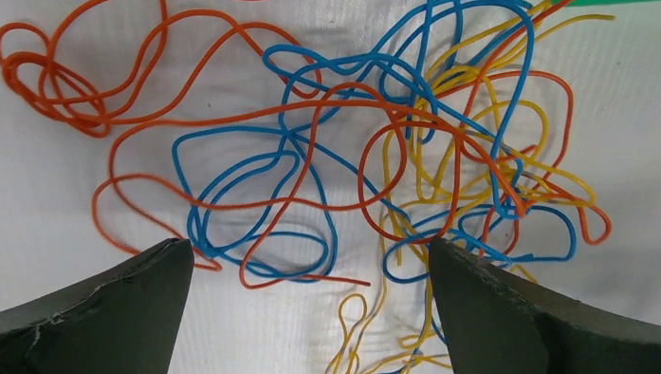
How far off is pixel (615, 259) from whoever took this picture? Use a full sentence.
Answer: The estimated depth of pixel (615, 259) from the camera is 22.1 centimeters.
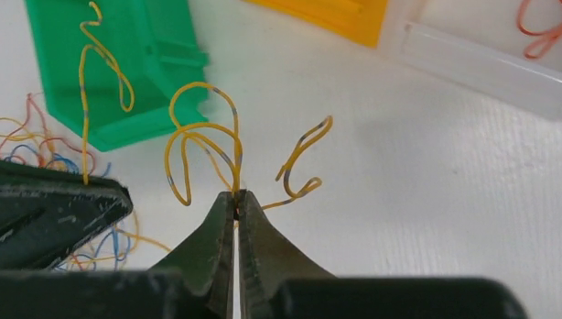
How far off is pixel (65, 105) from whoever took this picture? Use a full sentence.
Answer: The estimated depth of pixel (65, 105) from the camera is 31.2 centimeters.
